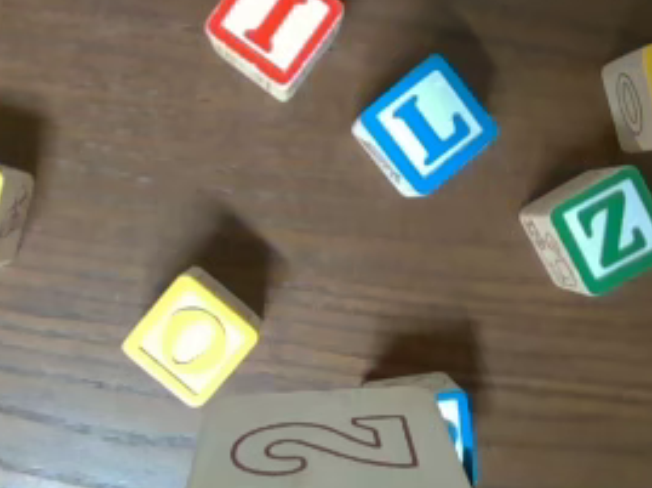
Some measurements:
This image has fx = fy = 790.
<question>Say how far the yellow lettered cube at 192,338 is from the blue-edged cube at 422,132.
A) 8.9 cm
B) 14.3 cm
C) 5.5 cm
D) 23.1 cm</question>
<answer>A)</answer>
<question>Ignore everything else; how wide is the blue-edged cube at 422,132?
A) 3.2 cm
B) 0.4 cm
C) 0.8 cm
D) 1.6 cm</question>
<answer>A)</answer>
<question>Width of the yellow lettered cube at 192,338 please.
A) 2.9 cm
B) 4.5 cm
C) 1.8 cm</question>
<answer>A)</answer>
